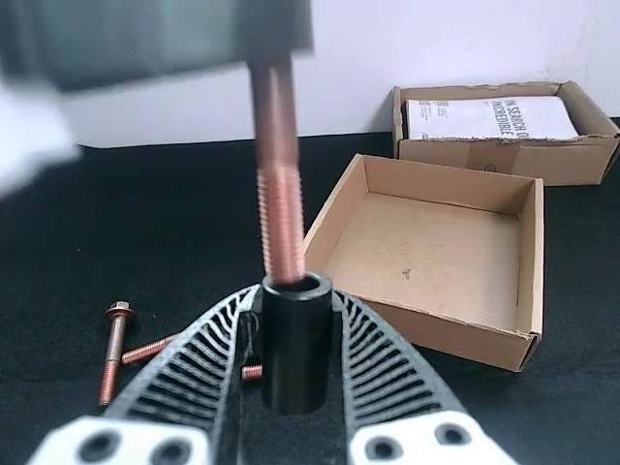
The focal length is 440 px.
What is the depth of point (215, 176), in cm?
46.9
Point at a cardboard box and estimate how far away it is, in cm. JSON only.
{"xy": [436, 244], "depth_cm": 35.5}
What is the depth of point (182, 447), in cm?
7.3
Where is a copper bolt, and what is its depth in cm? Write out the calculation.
Position in the image: (119, 312)
Opposite edges: (100, 386), (123, 302)
Size in the image = √((123 - 100)² + (386 - 302)²) = 87 px
Real size ≈ 5.8 cm
Distance from the camera = focal length × real size / size in the image = 440 × 5.8 / 87 = 29.3 cm
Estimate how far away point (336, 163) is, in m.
0.465
